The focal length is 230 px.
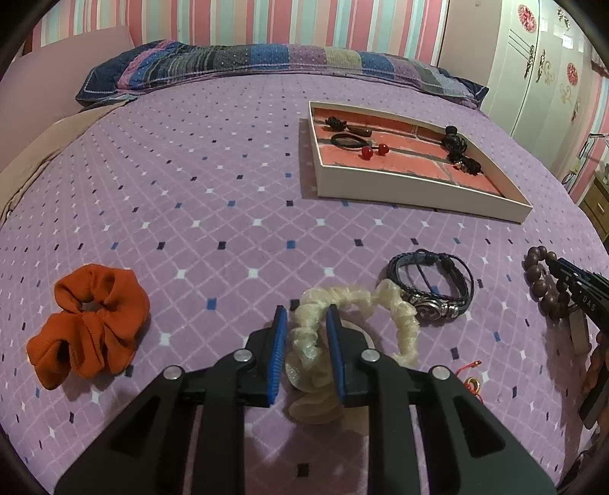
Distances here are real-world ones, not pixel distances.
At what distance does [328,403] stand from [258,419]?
0.041 metres

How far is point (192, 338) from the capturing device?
0.123 metres

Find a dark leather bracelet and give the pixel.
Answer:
(434,286)

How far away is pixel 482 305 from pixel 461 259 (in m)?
0.049

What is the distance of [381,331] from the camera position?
137 millimetres

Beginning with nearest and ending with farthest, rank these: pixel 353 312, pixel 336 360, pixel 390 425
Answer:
pixel 390 425 → pixel 336 360 → pixel 353 312

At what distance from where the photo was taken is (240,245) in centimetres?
17.5

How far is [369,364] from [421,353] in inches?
3.23

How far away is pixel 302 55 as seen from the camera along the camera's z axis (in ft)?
2.455

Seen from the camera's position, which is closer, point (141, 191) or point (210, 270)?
point (210, 270)

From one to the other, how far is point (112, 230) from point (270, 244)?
0.164 meters

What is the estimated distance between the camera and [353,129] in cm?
33.6

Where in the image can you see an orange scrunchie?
[90,324]

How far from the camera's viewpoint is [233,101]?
44.9 cm

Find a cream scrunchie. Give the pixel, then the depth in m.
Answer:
(404,324), 0.115 m

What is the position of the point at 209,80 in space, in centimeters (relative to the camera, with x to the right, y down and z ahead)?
(-39.2, -69.4, 71.5)

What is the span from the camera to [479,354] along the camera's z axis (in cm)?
12.3

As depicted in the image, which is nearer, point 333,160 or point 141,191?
point 141,191

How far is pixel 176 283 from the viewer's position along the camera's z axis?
0.146m

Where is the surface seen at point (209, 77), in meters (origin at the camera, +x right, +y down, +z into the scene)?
(-0.402, -0.726, 0.728)
